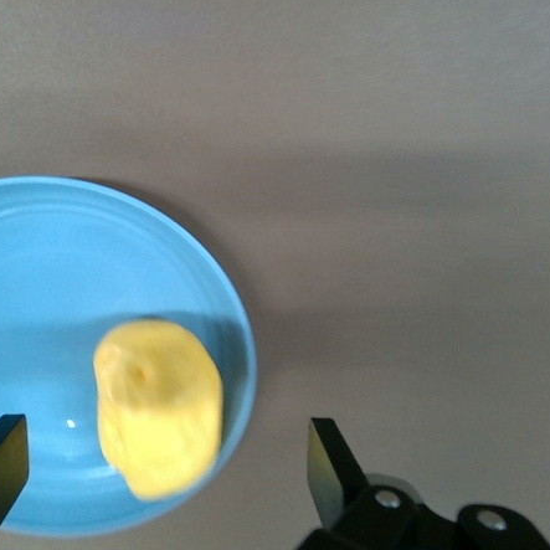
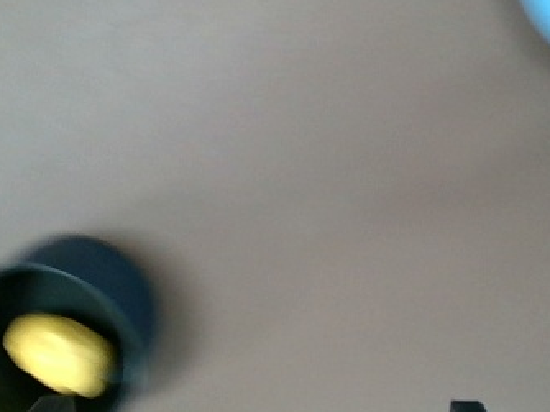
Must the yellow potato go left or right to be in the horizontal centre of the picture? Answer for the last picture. Right.
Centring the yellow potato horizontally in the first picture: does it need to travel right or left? Right.
